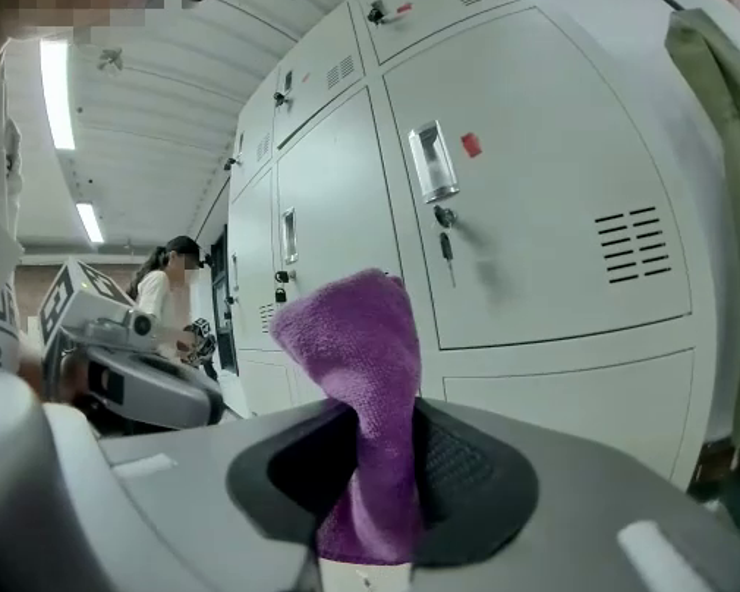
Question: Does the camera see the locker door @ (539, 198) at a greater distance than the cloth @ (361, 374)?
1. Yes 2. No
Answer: 1

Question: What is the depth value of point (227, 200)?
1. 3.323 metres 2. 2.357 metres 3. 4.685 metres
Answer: 2

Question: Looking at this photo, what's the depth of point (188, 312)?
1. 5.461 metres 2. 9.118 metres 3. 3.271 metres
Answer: 3

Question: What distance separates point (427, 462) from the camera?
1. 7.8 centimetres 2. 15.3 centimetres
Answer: 1

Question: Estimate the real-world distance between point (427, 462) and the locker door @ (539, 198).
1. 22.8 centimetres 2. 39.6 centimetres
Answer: 1

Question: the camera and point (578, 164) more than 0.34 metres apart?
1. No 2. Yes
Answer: 1

